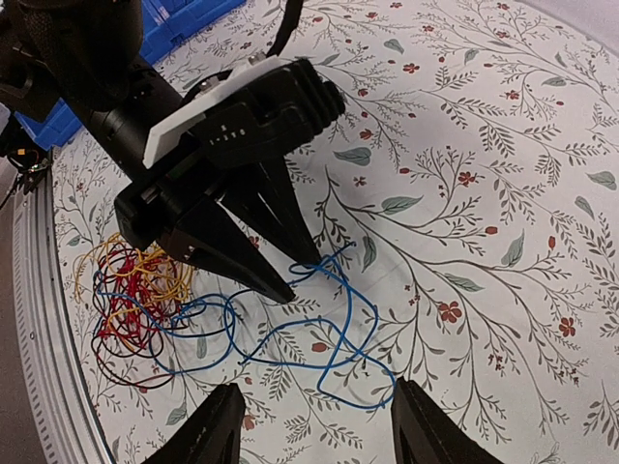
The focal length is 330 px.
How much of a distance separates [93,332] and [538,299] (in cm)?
40.5

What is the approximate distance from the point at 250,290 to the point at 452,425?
208 mm

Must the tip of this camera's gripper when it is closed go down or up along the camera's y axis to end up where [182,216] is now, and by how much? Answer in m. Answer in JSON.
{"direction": "up", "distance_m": 0.059}

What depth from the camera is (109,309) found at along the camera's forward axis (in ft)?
0.937

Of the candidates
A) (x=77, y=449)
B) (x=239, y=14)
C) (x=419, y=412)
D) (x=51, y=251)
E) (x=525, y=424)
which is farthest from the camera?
(x=239, y=14)

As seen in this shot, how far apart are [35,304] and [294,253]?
40.4 cm

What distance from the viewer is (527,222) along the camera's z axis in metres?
0.212

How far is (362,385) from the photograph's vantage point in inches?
8.03

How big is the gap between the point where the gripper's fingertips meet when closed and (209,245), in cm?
9.1

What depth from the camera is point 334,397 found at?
0.205 metres

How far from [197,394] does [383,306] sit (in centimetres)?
16.2

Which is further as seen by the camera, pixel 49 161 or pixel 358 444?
pixel 49 161

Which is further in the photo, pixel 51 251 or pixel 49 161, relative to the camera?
pixel 49 161

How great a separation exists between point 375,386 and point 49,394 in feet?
1.205

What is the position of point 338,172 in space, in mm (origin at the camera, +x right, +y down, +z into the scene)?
(24, -48, 275)

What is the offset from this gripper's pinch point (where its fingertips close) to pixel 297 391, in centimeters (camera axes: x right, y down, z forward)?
(-1.1, 6.2, 12.0)

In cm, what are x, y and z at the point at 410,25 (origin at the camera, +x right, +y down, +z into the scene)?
(12.0, -24.6, 33.3)

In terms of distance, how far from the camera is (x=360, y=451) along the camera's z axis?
18.5cm

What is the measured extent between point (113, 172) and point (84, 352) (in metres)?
0.229

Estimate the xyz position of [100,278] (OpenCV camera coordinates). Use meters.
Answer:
(-0.231, 0.054, 0.309)

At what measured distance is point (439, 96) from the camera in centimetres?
27.9

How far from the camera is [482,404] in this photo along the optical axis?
0.574 ft

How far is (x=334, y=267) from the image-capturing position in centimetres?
24.4

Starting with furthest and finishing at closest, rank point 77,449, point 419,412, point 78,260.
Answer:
point 78,260
point 77,449
point 419,412

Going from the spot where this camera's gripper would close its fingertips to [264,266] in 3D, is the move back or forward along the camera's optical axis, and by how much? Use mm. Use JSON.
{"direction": "forward", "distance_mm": 79}

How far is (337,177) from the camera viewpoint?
0.274 meters
